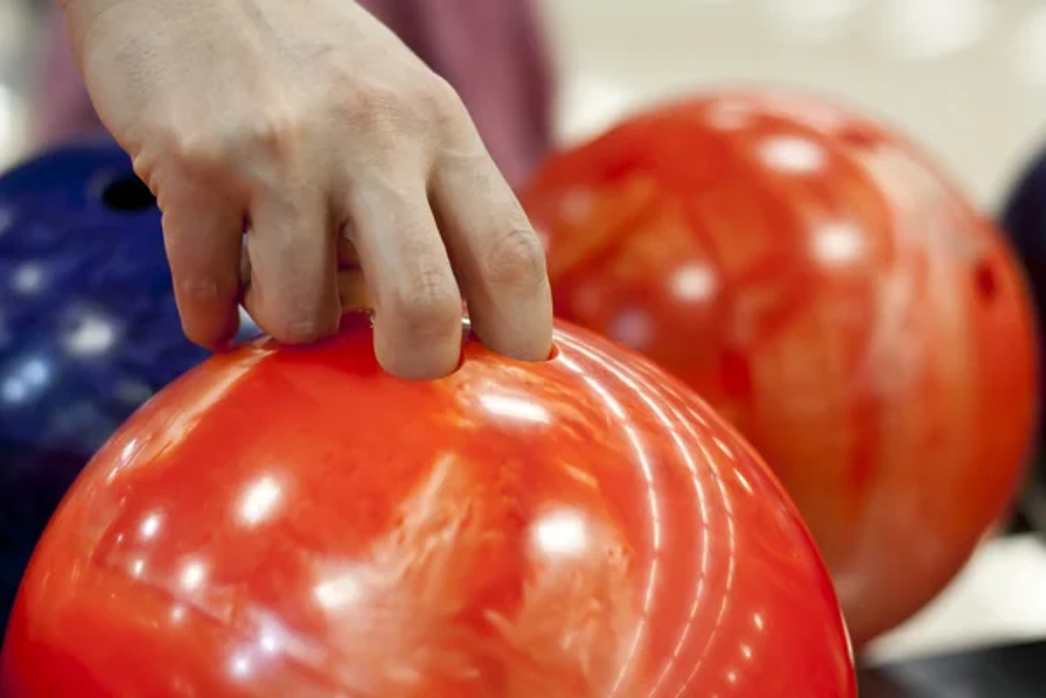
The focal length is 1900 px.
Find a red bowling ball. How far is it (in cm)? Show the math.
Location: (811, 318)
Opposite edges: (628, 124), (999, 512)
Span in the image = √((999 - 628)² + (512 - 124)²) = 537 px
Real span ≈ 20.9 cm
Distance from the camera = focal length × real span / span in the image = 1900 × 20.9 / 537 = 73.9 cm
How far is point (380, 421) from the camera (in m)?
0.54
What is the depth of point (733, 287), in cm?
72.6
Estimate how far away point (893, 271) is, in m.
0.74
